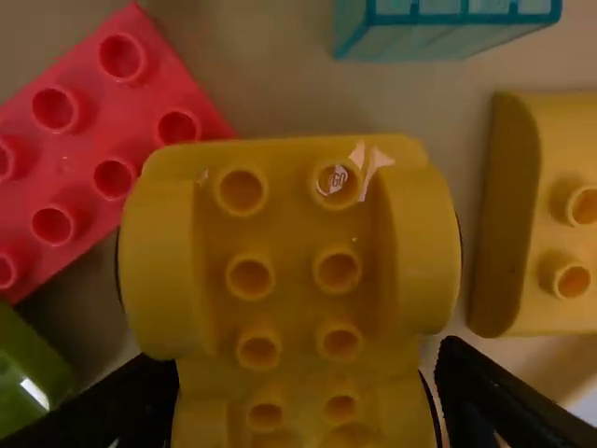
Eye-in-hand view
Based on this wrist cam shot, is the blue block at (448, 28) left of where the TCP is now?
no
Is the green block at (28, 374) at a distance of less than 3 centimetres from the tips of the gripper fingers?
no
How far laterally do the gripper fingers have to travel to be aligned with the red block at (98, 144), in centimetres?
Looks like 4.3 centimetres left.
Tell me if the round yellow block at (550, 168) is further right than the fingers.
yes
